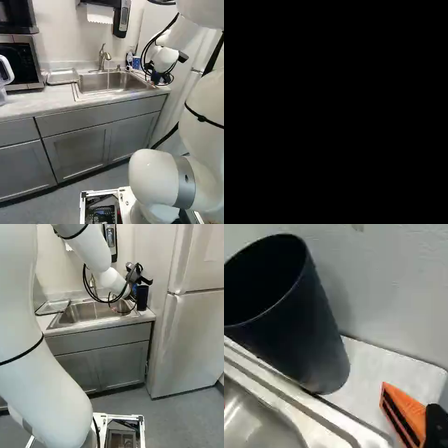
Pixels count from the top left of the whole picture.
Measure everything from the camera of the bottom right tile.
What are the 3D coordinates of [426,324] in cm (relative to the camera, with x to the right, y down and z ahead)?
(7.6, -0.9, 18.7)

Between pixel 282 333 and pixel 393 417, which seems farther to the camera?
pixel 393 417

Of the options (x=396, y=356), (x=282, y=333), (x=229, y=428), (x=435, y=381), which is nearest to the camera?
(x=282, y=333)

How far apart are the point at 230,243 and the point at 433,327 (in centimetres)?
24.8

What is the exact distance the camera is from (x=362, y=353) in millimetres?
268

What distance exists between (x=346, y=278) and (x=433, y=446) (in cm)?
14.0

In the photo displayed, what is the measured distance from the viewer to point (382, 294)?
183mm

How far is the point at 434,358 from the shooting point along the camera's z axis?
0.23m

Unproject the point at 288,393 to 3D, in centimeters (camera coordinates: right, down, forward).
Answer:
(-6.5, 7.8, 26.2)

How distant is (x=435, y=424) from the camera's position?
11.7 centimetres

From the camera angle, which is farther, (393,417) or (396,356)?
(396,356)

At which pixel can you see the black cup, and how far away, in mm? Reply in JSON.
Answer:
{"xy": [300, 330], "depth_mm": 136}

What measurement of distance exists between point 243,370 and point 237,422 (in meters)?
0.25

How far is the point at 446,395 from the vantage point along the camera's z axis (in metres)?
0.29

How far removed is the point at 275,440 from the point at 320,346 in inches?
14.31

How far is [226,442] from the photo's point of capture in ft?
1.46

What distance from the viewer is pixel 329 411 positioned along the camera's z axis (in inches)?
9.26

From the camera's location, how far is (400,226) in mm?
125
